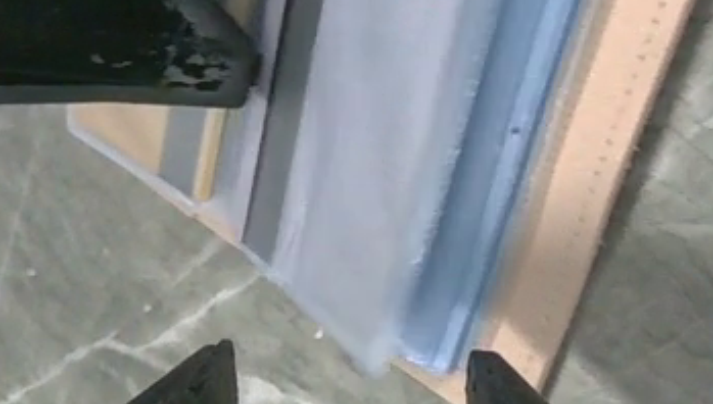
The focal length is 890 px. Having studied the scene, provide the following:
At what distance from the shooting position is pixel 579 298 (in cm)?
16.2

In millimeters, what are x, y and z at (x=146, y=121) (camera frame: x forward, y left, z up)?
(222, 52, 20)

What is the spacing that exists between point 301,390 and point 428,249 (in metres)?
0.068

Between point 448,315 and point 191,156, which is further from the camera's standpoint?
point 191,156

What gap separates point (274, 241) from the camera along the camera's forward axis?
7.74 inches

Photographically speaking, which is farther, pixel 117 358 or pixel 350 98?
pixel 117 358

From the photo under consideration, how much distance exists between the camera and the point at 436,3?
154mm

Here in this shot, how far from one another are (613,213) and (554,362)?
0.105ft

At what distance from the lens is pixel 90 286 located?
10.66 inches

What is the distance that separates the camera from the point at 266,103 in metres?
0.193

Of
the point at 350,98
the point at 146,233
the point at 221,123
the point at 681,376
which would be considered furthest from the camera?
the point at 146,233

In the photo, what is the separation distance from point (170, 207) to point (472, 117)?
0.109m

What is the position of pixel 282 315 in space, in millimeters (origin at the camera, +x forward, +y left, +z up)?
(216, 18, -28)

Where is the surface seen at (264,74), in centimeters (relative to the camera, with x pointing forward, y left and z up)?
(19.2, 1.9, 2.7)

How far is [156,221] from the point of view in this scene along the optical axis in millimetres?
244

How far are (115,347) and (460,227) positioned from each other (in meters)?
0.142

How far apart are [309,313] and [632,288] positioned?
0.069 meters

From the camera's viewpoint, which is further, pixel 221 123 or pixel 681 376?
pixel 221 123

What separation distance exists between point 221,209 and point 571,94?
0.302ft

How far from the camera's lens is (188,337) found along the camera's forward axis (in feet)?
0.794

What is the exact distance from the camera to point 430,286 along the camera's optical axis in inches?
6.66

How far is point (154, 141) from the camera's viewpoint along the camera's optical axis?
0.221 meters

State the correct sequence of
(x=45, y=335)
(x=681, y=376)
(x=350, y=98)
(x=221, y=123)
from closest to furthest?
(x=681, y=376) < (x=350, y=98) < (x=221, y=123) < (x=45, y=335)
